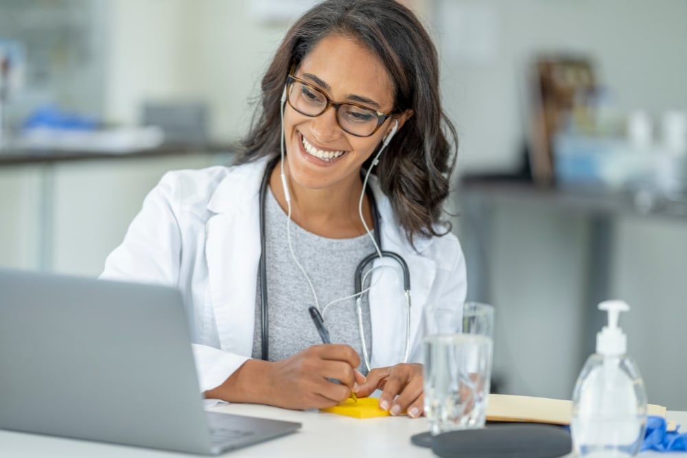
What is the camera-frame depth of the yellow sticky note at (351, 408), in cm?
180.5
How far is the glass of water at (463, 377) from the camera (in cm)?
163.5
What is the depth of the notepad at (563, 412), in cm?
178.5
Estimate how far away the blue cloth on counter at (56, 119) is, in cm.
470.7
